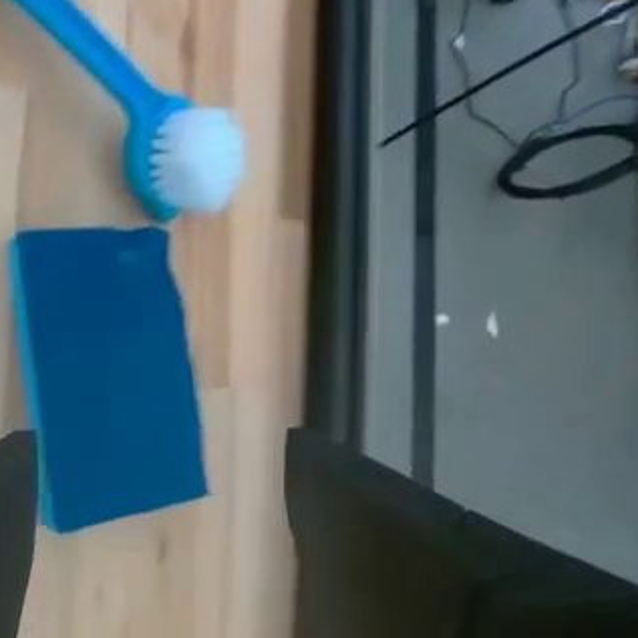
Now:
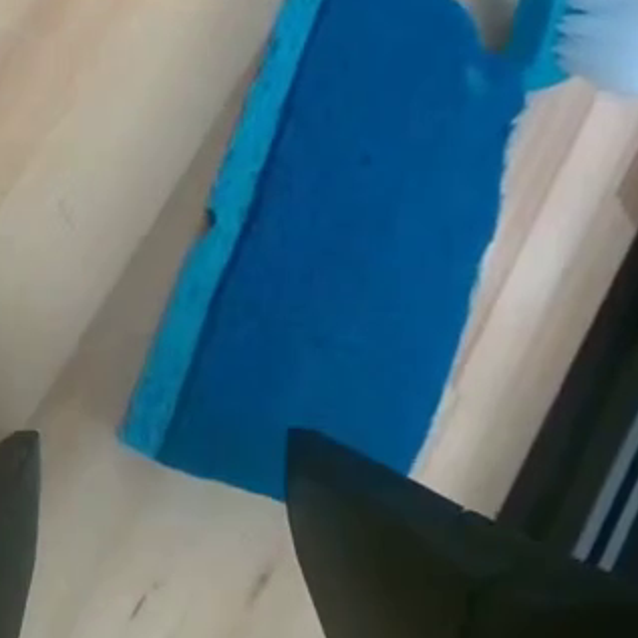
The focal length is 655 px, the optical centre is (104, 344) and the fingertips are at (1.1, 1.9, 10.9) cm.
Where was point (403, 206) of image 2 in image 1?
[120, 339]
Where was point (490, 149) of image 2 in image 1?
[155, 279]
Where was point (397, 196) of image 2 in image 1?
[113, 337]
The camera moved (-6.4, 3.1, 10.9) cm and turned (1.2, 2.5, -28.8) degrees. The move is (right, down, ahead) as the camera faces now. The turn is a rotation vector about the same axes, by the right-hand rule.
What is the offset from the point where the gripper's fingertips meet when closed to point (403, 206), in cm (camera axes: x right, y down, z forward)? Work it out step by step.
In image 1: (120, 339)
Lens distortion: small
Without the rotation = (120, 339) rotated by (-1.2, -2.5, 28.8) degrees = (90, 353)
Disparity in x = 90 − 403 = -313 px
Pixels from centre = 90 − 104 = -14 px
Depth = (focal length × move right − pixels from centre × move ahead) ÷ disparity = (655 × (-6.4) − (-14) × 10.9) ÷ (-313) = (-4192 − (-152.6)) ÷ (-313) = -4039.4 ÷ (-313) = 12.9 cm
Right of the camera = (x − centre x) × depth ÷ focal length = (403 − 104) × 12.9 ÷ 655 = 5.9 cm
Down from the camera = (y − centre y) × depth ÷ focal length = (206 − 344) × 12.9 ÷ 655 = -2.7 cm
From the fingertips = (right, down, depth) − fingertips = (5.9, -2.7, 12.9) − (1.1, 1.9, 10.9) = (4.8, -4.6, 2.0) cm
Would the fingertips close on that exact spot? no
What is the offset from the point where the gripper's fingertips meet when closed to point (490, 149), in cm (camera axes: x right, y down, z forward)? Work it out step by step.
In image 1: (155, 279)
Lens distortion: small
Without the rotation = (155, 279) rotated by (-1.2, -2.5, 28.8) degrees = (149, 318)
Disparity in x = 149 − 490 = -341 px
Pixels from centre = 149 − 104 = 45 px
Depth = (focal length × move right − pixels from centre × move ahead) ÷ disparity = (655 × (-6.4) − 45 × 10.9) ÷ (-341) = (-4192 − 490.5) ÷ (-341) = -4682.5 ÷ (-341) = 13.7 cm
Right of the camera = (x − centre x) × depth ÷ focal length = (490 − 104) × 13.7 ÷ 655 = 8.1 cm
Down from the camera = (y − centre y) × depth ÷ focal length = (149 − 344) × 13.7 ÷ 655 = -4.1 cm
From the fingertips = (right, down, depth) − fingertips = (8.1, -4.1, 13.7) − (1.1, 1.9, 10.9) = (7.0, -6.0, 2.8) cm
Would the fingertips close on that exact spot? no
